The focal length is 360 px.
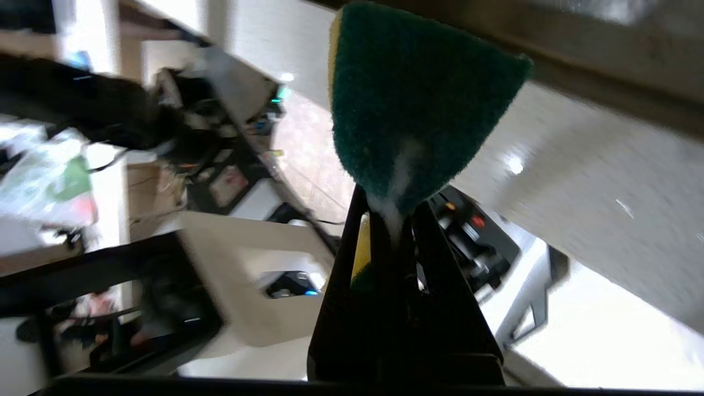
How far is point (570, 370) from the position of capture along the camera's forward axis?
3.559ft

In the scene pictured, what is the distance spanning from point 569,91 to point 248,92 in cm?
207.2

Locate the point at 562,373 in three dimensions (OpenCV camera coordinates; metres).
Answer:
(0.649, 0.536, 1.099)

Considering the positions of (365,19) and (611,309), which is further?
(611,309)

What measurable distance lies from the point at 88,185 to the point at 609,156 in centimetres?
177.0

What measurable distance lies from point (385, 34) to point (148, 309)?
0.26m

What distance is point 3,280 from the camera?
8.78 inches

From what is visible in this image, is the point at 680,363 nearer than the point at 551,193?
No

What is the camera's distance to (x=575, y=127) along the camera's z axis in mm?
240

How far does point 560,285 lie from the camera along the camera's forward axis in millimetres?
1067

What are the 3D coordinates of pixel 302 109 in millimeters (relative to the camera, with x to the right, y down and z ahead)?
(-269, -473, 1805)

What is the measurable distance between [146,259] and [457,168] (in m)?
0.27

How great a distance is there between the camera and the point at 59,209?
4.686 ft

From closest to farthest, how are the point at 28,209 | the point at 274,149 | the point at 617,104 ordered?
1. the point at 617,104
2. the point at 28,209
3. the point at 274,149

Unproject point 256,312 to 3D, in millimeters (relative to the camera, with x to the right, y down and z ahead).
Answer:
(-80, 90, 285)

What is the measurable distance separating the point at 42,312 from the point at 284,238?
0.23 m

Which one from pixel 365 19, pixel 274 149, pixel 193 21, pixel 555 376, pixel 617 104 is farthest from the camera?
pixel 274 149

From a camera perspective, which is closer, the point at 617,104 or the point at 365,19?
the point at 365,19

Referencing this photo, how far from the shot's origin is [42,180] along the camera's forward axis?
135.3cm

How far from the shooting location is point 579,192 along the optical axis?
24.6 cm

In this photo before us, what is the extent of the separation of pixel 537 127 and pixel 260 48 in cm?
36.7

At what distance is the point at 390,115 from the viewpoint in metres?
0.09

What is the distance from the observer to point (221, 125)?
2.010ft
